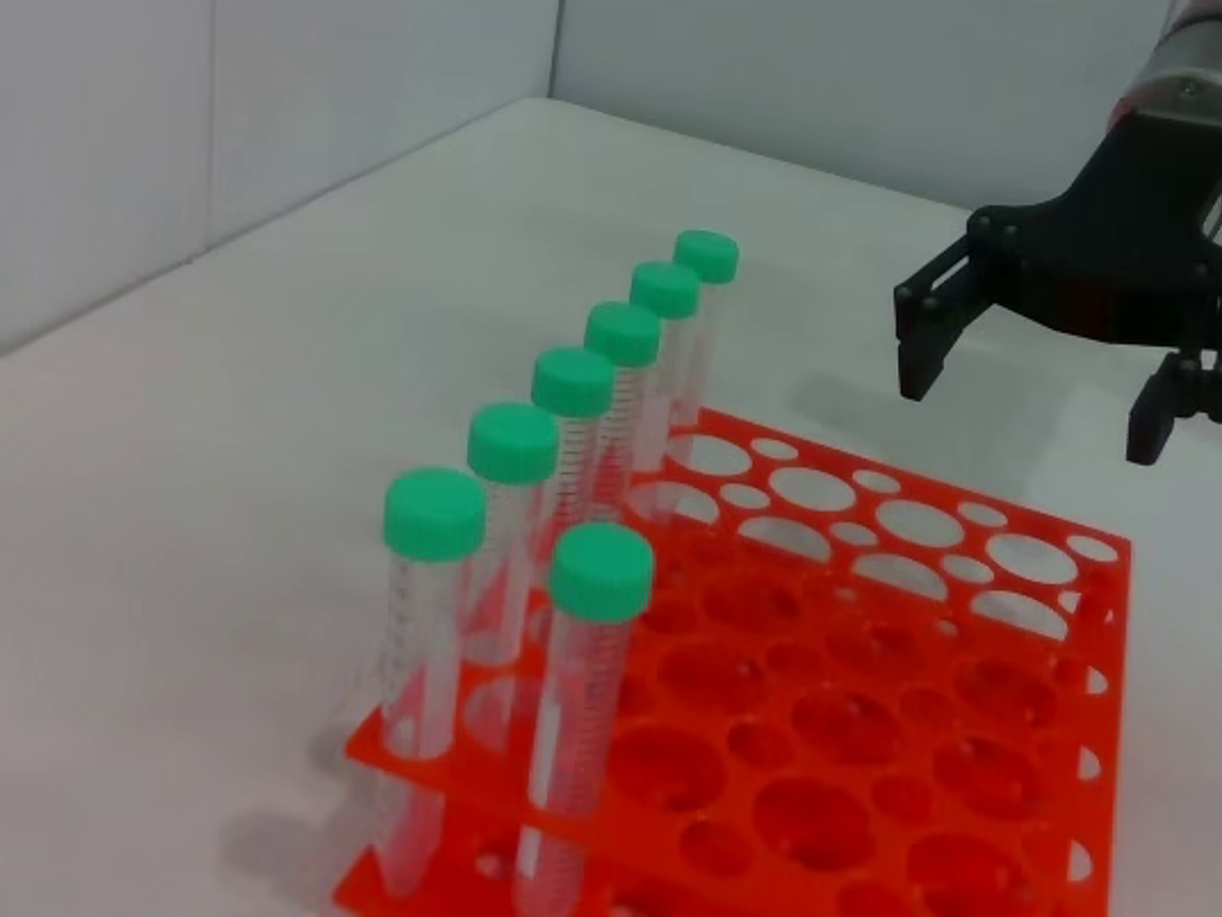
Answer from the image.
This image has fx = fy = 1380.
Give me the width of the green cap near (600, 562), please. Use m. 0.020 m, roughly.
